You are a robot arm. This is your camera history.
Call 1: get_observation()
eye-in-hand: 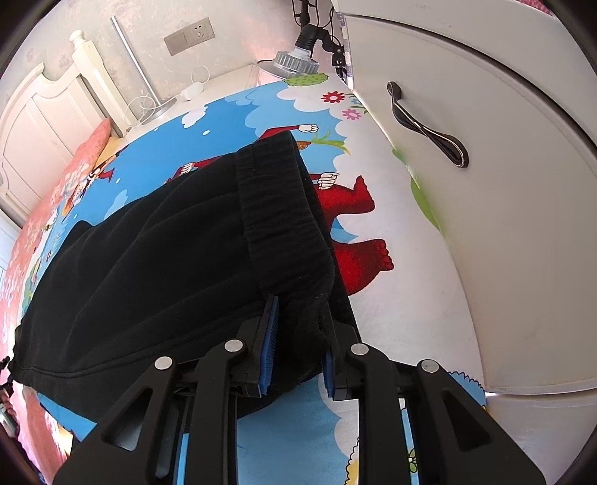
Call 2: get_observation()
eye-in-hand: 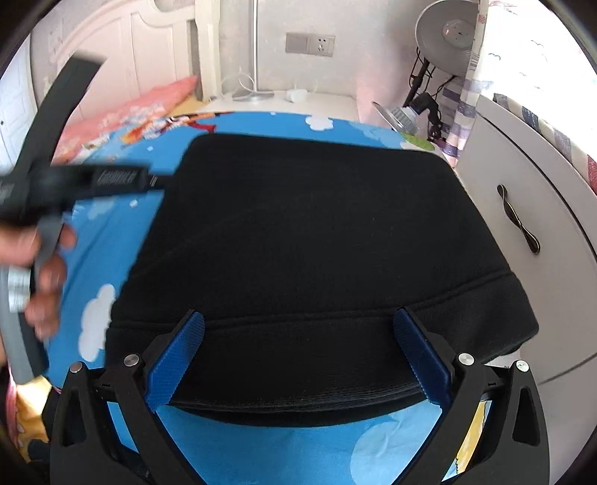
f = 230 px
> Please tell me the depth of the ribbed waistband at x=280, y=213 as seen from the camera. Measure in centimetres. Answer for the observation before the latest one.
14.1 centimetres
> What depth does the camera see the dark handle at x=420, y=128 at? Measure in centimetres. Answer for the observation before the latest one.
13.0 centimetres
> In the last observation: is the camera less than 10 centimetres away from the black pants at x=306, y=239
No
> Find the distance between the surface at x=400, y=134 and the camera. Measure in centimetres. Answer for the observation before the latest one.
19.5 centimetres
